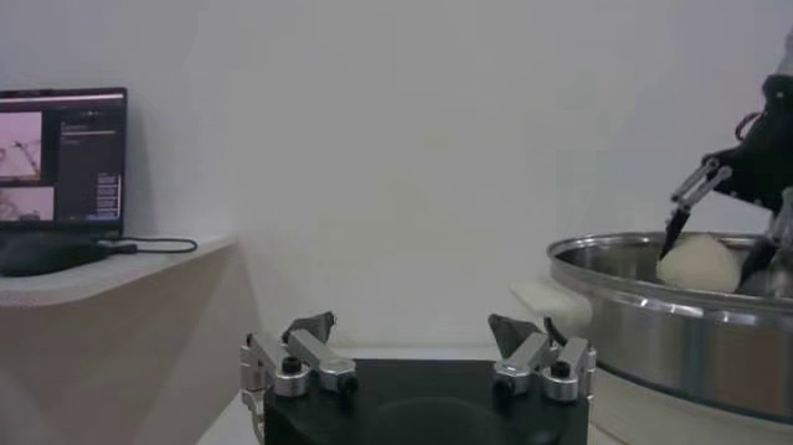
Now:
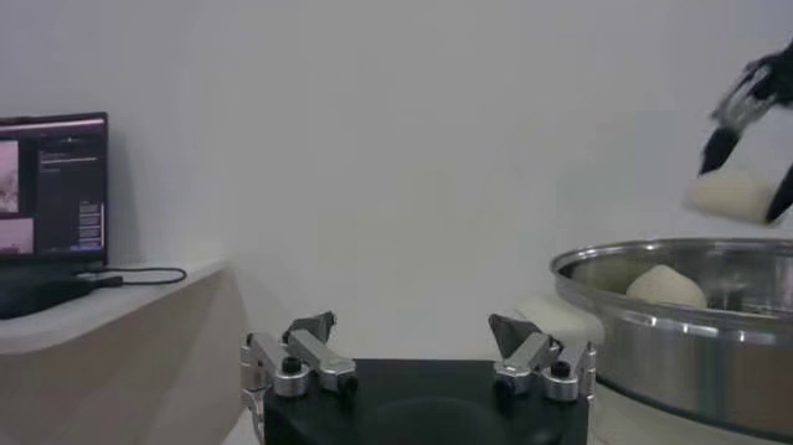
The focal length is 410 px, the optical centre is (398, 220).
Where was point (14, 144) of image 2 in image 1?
[37, 115]
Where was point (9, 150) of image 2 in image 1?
[32, 121]
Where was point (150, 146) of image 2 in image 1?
[167, 122]
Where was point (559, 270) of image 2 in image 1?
[556, 255]
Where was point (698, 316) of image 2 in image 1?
[685, 297]
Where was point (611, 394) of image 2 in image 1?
[600, 374]
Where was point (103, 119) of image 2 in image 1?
[122, 94]
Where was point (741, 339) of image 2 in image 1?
[725, 319]
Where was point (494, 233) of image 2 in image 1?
[498, 221]
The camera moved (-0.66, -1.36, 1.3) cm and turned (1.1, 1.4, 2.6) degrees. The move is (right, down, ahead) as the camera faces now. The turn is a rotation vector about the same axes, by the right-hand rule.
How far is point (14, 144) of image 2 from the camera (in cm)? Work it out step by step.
In image 1: (37, 115)
Lens distortion: small
Corrected for the turn = (37, 115) rotated by (-1.1, -1.4, -2.6) degrees = (16, 138)
Shift in y = 138 - 144 = -6 px, too small to triangulate
Estimated depth ≈ 68.4 cm
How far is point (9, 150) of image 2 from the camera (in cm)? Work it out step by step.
In image 1: (32, 121)
Lens distortion: small
Corrected for the turn = (32, 121) rotated by (-1.1, -1.4, -2.6) degrees = (11, 144)
Shift in y = 144 - 150 = -6 px, too small to triangulate
Estimated depth ≈ 68.4 cm
